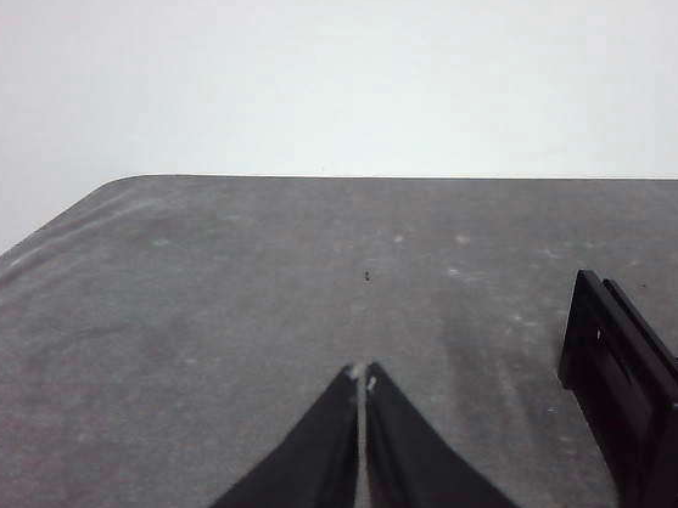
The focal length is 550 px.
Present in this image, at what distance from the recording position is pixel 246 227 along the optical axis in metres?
0.600

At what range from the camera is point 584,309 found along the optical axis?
317 mm

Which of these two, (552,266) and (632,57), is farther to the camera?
(632,57)

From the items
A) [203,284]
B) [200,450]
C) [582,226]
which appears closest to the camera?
[200,450]

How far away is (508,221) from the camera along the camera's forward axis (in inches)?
23.46

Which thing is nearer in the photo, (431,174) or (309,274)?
(309,274)

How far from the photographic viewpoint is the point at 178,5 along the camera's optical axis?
0.677 m

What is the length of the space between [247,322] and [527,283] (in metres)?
0.239

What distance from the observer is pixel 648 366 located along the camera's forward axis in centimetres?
24.0

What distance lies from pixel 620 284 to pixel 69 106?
26.88 inches

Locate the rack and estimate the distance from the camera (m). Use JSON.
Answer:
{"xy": [634, 407], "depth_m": 0.256}

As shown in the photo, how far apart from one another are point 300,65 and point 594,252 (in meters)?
0.414

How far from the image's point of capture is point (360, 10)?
66.3cm

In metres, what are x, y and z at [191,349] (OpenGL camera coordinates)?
(-0.104, -0.068, -0.399)

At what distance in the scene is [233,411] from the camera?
13.31 inches

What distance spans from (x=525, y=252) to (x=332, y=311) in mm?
211

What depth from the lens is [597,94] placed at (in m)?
0.681

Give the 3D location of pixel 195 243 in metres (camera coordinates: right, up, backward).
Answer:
(-0.145, 0.011, -0.567)
